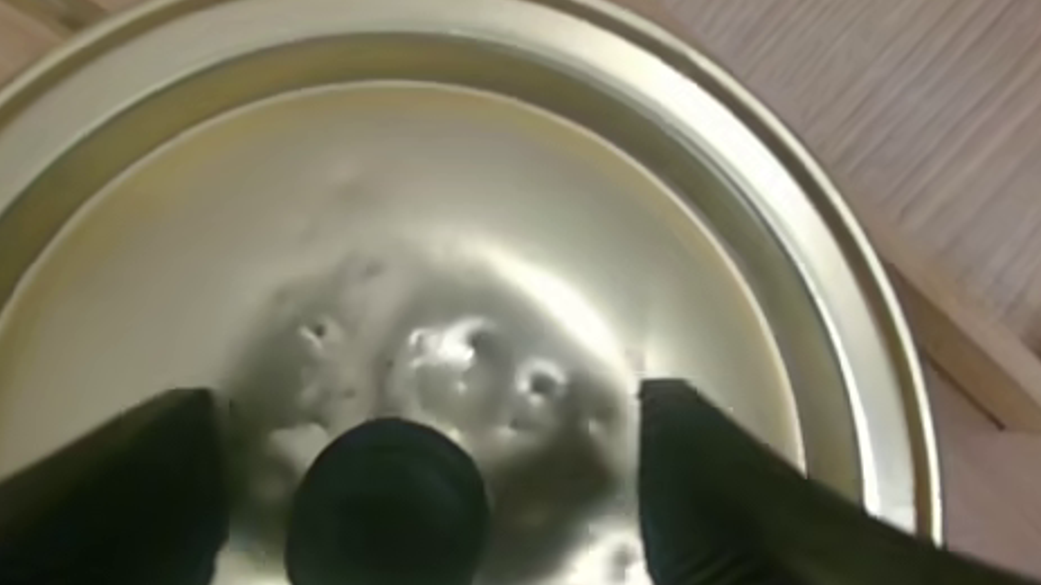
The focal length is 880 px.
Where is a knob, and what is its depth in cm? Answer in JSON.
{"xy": [385, 525], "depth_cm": 10.9}
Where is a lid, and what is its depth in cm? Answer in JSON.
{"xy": [471, 203], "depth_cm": 14.0}
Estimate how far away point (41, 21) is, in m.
0.208
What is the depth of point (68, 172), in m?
0.133
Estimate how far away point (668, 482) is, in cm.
10.9
